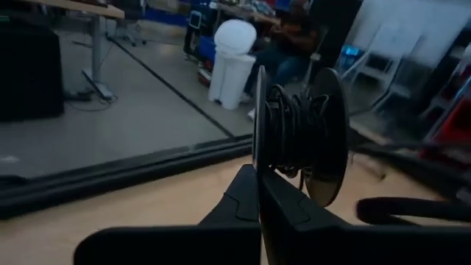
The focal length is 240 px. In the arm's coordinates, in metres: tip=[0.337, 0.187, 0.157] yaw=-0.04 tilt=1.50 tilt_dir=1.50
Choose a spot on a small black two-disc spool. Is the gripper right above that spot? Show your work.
Small black two-disc spool: pixel (296, 131)
Going straight down, the gripper lands at: (259, 176)
Gap right in the picture ≈ 0.013 m
Gap up in the picture ≈ 0.012 m
Picture right, in the arm's axes = (cos(yaw), sin(yaw)) = (cos(-0.04), sin(-0.04)) = (0.999, -0.040)
Picture up, in the arm's axes = (-sin(yaw), cos(yaw)) = (0.040, 0.999)
Move = gap right × picture right + gap up × picture up = 0.013 × (0.999, -0.040) + 0.012 × (0.040, 0.999) = (0.013, 0.011) m
Goal = tip + move = (0.337, 0.187) + (0.013, 0.011) = (0.350, 0.198) m
Distance to move = √(0.013² + 0.011²) = 0.017 m
Lined up (within 0.02 m)? 0.017 < 0.02, so yes
